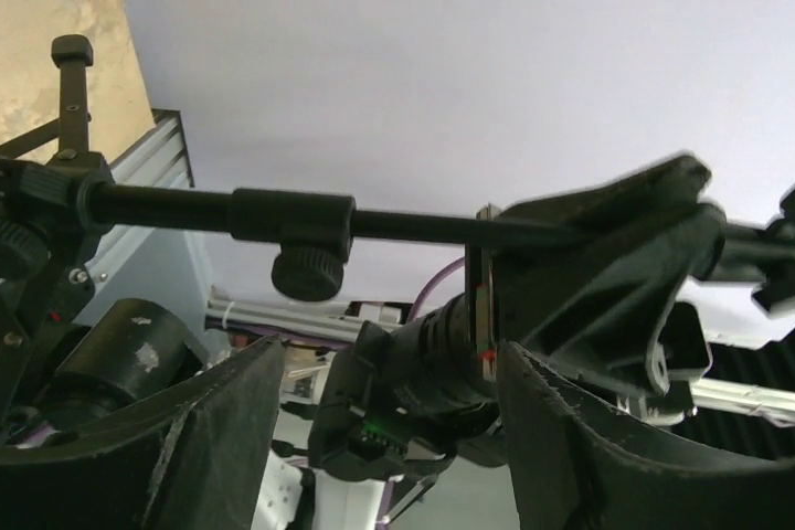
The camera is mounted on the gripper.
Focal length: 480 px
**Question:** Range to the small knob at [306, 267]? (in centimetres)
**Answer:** Looking through the camera, the small knob at [306, 267] is about 13.5 cm away.

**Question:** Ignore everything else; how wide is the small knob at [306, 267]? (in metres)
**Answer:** The estimated width of the small knob at [306, 267] is 0.020 m.

